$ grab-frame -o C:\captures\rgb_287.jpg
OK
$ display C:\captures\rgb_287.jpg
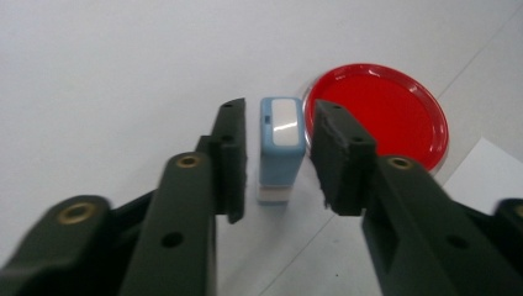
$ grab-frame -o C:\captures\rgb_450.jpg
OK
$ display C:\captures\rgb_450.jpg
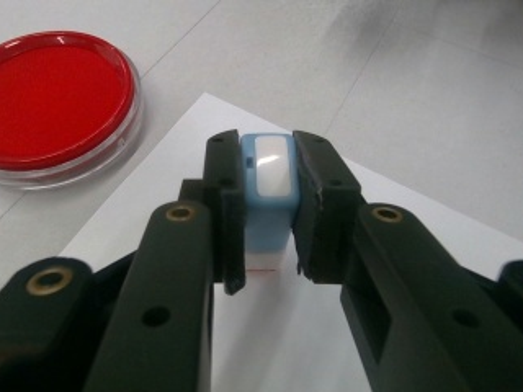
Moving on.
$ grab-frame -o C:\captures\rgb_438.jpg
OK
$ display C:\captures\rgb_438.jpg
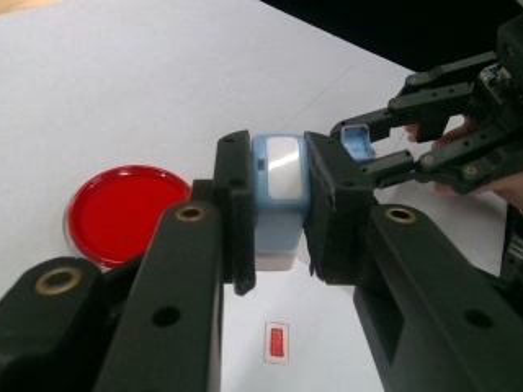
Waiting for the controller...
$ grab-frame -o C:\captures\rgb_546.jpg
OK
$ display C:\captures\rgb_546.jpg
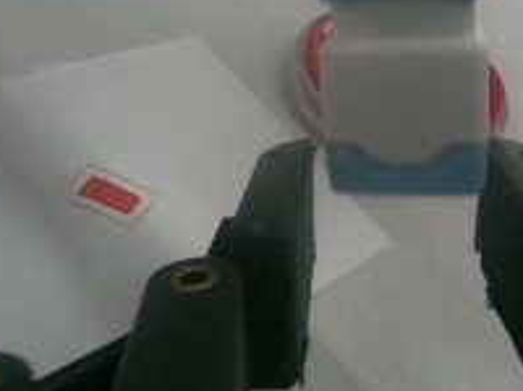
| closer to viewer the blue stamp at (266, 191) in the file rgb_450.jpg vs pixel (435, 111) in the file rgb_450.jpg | blue stamp at (266, 191) in the file rgb_450.jpg |
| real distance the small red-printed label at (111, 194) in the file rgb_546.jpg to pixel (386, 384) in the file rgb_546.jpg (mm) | 86 |
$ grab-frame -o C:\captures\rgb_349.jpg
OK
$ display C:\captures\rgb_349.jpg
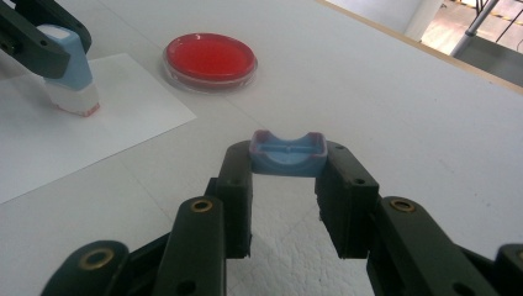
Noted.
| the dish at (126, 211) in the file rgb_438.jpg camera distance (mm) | 209 |
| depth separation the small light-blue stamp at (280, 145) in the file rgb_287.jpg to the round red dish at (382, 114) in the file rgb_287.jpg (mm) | 55 |
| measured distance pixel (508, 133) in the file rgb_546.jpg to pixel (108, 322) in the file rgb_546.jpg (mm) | 154 |
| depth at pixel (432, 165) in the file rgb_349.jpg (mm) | 201 |
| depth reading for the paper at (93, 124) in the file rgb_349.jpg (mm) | 172 |
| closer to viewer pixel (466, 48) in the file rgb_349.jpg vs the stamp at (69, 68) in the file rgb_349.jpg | stamp at (69, 68) in the file rgb_349.jpg |
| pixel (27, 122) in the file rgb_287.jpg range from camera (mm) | 152 |
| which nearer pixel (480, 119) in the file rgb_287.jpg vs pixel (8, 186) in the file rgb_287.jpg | pixel (8, 186) in the file rgb_287.jpg |
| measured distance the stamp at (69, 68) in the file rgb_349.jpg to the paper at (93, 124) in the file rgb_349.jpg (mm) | 37 |
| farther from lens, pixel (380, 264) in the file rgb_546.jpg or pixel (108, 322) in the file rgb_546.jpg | pixel (380, 264) in the file rgb_546.jpg |
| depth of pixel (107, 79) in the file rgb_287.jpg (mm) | 168 |
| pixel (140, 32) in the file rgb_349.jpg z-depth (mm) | 265 |
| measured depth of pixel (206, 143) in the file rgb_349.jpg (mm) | 177 |
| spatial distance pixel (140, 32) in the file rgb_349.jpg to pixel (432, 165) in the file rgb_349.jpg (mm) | 287 |
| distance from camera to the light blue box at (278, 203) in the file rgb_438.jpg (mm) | 95 |
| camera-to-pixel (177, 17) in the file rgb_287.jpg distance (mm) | 197 |
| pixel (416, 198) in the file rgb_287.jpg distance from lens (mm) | 62 |
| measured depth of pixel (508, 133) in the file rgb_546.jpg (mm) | 205 |
